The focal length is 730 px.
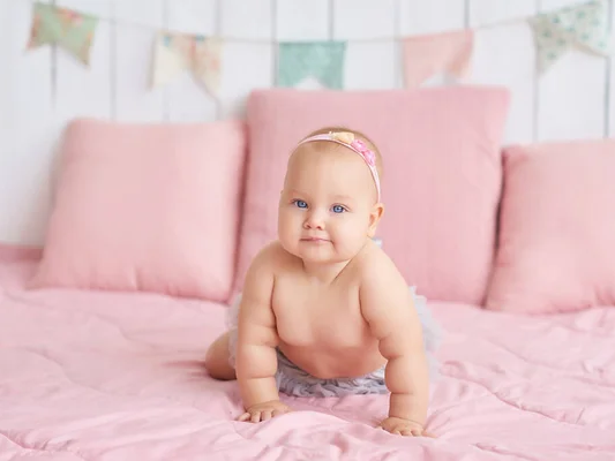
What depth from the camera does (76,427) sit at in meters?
0.84

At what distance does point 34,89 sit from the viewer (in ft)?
7.04

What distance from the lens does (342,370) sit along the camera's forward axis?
39.5 inches

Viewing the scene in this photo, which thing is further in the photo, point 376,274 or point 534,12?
point 534,12

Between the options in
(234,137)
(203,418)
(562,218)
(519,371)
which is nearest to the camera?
(203,418)

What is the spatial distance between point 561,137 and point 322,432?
1.44m

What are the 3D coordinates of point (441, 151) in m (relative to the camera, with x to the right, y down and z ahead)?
(0.33, -0.19, 1.79)

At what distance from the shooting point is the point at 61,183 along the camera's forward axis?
1979 mm

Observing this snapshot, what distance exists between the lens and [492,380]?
1.09 meters

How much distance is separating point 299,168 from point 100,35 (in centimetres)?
150

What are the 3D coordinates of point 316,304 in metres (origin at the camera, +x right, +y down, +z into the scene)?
(0.01, 0.10, 0.94)

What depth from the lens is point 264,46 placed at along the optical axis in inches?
85.9

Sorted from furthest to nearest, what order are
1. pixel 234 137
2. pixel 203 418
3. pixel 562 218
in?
pixel 234 137 → pixel 562 218 → pixel 203 418

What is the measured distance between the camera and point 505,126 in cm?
204

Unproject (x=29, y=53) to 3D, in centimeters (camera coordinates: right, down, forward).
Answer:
(-82, -52, 214)

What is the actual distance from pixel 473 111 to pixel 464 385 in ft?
3.11

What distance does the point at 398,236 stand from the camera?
69.2 inches

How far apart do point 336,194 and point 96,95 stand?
1497 millimetres

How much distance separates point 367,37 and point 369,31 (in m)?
0.02

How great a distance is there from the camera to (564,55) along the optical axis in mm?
2001

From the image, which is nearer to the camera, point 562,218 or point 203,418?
point 203,418

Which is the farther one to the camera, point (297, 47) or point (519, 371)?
point (297, 47)

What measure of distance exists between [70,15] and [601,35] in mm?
1503
